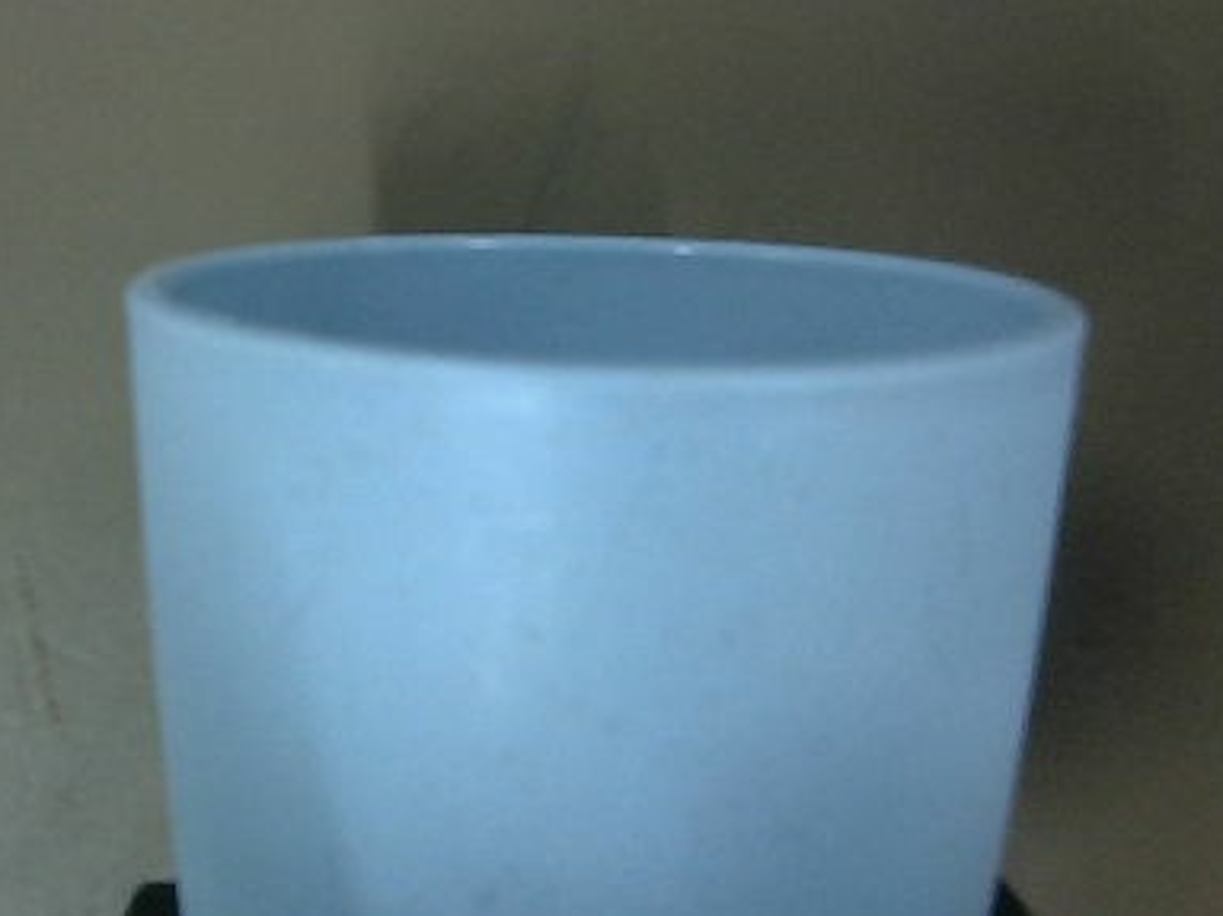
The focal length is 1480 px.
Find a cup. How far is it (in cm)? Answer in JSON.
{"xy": [595, 576], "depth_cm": 10.2}
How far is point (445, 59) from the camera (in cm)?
16.6
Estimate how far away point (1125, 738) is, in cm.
17.5
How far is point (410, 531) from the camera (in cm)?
10.4
